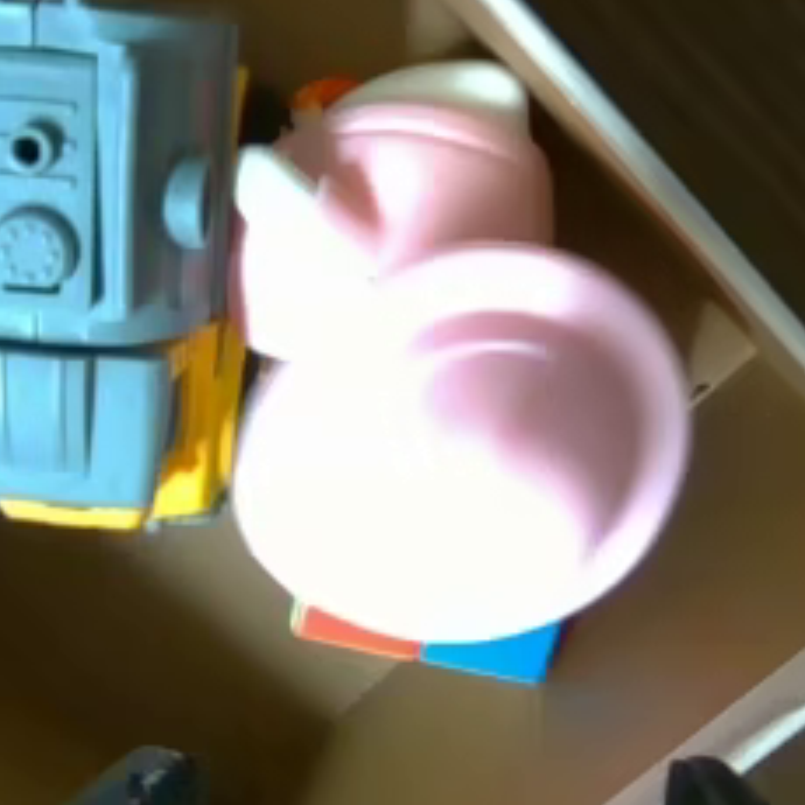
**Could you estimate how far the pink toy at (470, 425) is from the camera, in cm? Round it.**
16

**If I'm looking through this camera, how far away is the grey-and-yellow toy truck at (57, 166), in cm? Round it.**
16

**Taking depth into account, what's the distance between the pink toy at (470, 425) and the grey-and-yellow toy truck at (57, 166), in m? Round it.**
0.07

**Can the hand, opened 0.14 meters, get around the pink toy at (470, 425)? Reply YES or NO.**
YES

